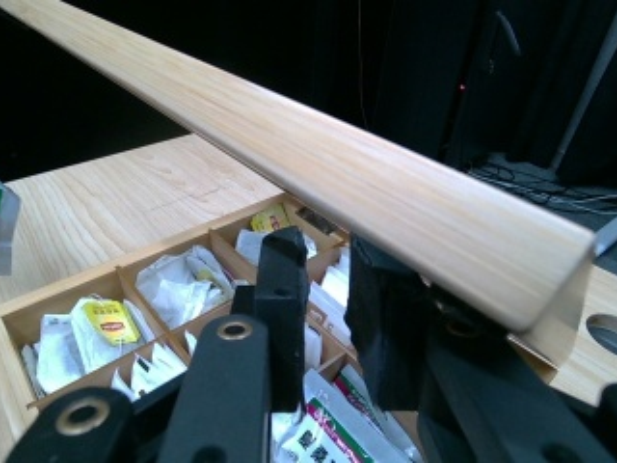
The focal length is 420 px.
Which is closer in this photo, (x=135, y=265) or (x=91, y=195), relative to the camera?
(x=135, y=265)

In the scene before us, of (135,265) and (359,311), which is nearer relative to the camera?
(359,311)

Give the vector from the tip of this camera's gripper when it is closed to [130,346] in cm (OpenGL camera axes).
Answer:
(-10.7, -5.8, -12.3)

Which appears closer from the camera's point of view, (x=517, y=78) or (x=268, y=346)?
(x=268, y=346)

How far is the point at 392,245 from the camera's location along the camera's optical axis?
6.3cm

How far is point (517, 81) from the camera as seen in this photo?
1818mm

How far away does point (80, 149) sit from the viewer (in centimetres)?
88.8

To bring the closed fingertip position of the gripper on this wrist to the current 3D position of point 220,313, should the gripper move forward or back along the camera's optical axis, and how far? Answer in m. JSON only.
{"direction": "forward", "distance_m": 0.131}

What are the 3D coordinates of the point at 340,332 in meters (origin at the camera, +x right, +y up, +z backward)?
(0.018, -0.060, -0.249)

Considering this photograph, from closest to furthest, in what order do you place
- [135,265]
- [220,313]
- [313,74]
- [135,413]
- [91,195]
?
[135,413]
[220,313]
[135,265]
[91,195]
[313,74]

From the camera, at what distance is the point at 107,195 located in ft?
1.510

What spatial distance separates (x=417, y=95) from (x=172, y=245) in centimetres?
153.1

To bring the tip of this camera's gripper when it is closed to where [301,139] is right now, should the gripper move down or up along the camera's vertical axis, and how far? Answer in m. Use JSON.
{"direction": "up", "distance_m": 0.025}

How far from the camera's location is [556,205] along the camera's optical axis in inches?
69.72

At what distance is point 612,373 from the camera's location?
1.037 feet

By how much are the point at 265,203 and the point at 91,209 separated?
0.221 m

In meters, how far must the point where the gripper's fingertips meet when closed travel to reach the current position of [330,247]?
0.184

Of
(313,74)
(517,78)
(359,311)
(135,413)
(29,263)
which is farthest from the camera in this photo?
(517,78)

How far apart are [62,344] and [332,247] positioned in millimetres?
178

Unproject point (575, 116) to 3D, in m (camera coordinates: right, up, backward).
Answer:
(1.156, 0.498, -1.859)

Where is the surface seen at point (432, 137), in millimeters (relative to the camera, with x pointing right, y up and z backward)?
(487, 368, -1671)

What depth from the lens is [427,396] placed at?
74mm

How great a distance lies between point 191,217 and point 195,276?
0.174 meters

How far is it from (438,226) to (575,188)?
7.163 ft

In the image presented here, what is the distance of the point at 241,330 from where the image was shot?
71 mm

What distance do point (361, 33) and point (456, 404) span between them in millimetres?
1578

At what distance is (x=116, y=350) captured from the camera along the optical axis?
22.8 centimetres
